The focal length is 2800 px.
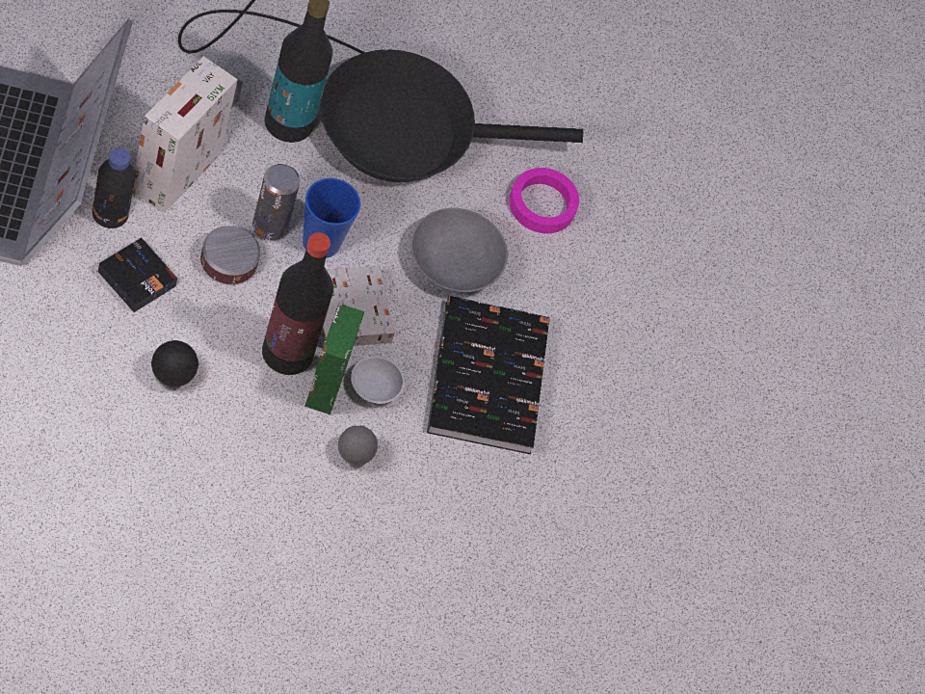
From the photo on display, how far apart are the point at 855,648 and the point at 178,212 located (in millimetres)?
1176

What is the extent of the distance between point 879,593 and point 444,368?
709 mm

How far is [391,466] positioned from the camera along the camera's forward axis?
400.2cm

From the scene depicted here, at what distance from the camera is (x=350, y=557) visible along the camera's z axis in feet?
12.846

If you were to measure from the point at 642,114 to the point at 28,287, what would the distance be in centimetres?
102.4

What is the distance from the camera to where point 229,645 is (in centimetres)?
381.2

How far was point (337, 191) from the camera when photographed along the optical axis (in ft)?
13.499

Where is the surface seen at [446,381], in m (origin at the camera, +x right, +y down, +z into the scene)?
(-0.023, 0.050, 4.067)

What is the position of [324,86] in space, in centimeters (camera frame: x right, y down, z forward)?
(-20.6, -38.8, 416.8)

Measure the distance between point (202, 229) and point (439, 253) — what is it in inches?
14.03

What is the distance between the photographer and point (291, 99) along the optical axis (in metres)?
4.158

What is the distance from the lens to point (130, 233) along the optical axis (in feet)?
13.492

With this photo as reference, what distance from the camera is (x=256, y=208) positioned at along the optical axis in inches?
162.03

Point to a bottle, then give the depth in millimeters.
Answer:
(300,77), 4108 millimeters

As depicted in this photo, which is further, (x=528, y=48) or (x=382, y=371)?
(x=528, y=48)

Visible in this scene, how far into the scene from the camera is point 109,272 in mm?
4042

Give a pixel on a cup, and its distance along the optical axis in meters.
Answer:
(330,211), 4.152 meters

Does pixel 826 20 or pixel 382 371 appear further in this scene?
pixel 826 20

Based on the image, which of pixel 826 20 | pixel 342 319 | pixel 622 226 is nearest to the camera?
pixel 342 319
